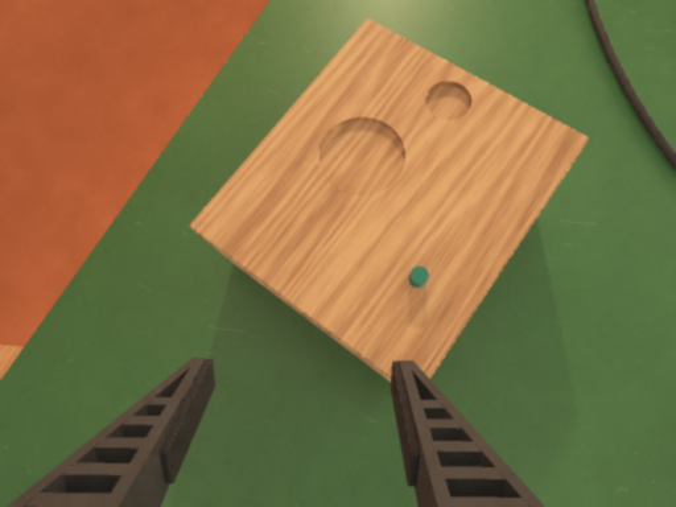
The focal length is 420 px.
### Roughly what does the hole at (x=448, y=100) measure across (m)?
Roughly 0.02 m.

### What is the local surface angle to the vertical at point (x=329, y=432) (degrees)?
Roughly 90°.

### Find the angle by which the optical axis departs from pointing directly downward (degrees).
Roughly 16°.

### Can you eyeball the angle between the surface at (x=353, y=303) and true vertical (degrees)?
Roughly 90°.

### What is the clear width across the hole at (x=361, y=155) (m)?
Roughly 0.04 m.

